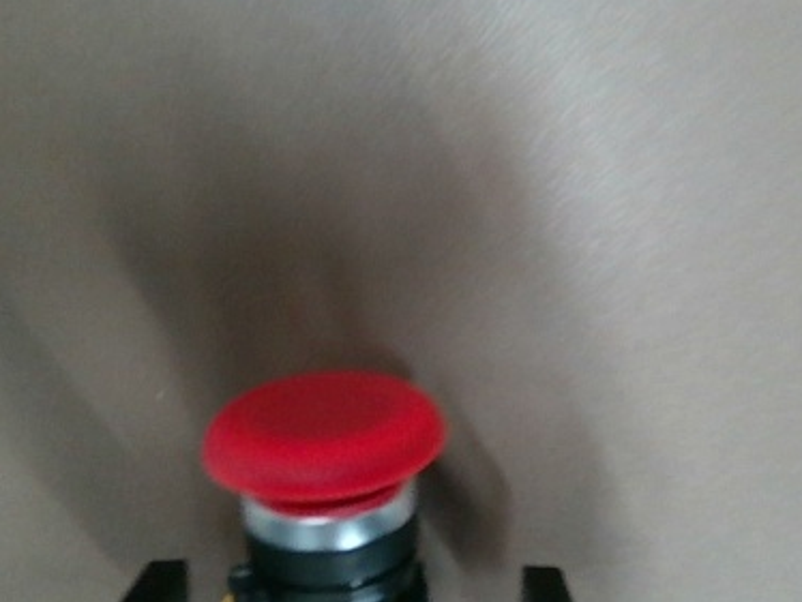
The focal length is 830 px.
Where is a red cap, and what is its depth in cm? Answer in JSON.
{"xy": [312, 442], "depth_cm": 13.0}
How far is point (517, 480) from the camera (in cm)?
15.7
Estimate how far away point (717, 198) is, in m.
0.14
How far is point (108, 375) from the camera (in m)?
0.15
